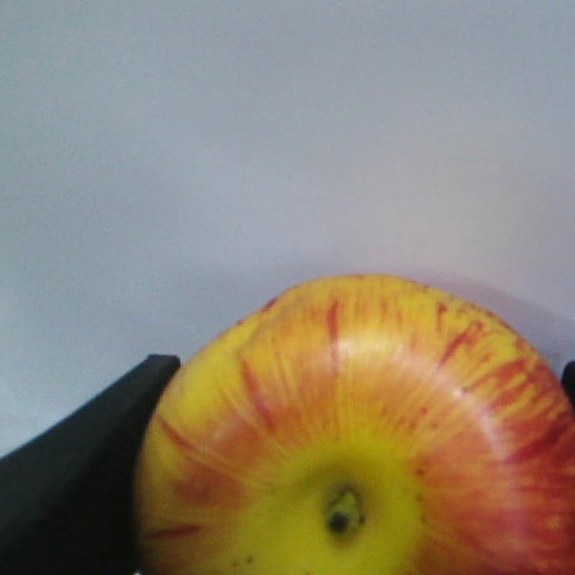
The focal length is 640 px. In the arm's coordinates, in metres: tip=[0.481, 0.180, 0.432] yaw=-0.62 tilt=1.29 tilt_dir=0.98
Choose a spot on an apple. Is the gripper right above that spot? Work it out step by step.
Apple: at (362, 433)
Where the gripper would land: (377, 407)
Gap right in the picture ≈ 0.000 m
Gap up in the picture ≈ -0.022 m
Picture right, in the arm's axes = (cos(yaw), sin(yaw)) = (cos(-0.62), sin(-0.62)) = (0.814, -0.581)
Picture up, in the arm's axes = (-sin(yaw), cos(yaw)) = (0.581, 0.814)
Move = gap right × picture right + gap up × picture up = 0.000 × (0.814, -0.581) + (-0.022) × (0.581, 0.814) = (-0.013, -0.018) m
Goal = tip + move = (0.481, 0.180) + (-0.013, -0.018) = (0.468, 0.162) m
Distance to move = √((-0.013)² + (-0.018)²) = 0.022 m
Lined up (within 0.02 m)? 0.022 ≥ 0.02, so no
